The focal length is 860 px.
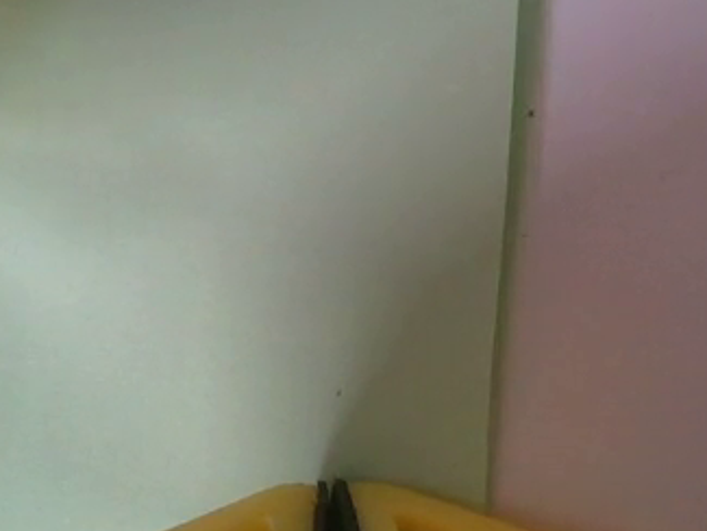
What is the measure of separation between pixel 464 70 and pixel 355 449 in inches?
1.60

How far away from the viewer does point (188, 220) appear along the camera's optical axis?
0.306ft

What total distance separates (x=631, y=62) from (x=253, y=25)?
3.7 cm

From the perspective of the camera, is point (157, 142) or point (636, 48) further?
point (157, 142)

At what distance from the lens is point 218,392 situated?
97mm

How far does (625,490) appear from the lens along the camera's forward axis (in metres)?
0.081

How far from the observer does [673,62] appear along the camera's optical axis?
7.1 centimetres

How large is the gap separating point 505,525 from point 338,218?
0.033 m

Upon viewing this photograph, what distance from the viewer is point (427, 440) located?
88 millimetres

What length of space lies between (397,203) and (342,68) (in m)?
0.014

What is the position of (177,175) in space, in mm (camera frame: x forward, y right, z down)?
(93, -19, -10)

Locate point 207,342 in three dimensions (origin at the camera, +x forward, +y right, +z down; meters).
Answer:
(0.096, -0.016, 0.009)

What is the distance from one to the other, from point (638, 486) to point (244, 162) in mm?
49

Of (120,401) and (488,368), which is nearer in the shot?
(488,368)

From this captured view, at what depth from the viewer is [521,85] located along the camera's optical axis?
76mm

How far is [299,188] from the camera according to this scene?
0.087 meters

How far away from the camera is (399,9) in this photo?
79mm

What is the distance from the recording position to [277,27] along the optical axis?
0.084m

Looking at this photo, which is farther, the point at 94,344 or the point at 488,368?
the point at 94,344

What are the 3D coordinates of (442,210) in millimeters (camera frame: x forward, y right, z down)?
(81, 8, -5)

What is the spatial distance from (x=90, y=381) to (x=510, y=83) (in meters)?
0.063
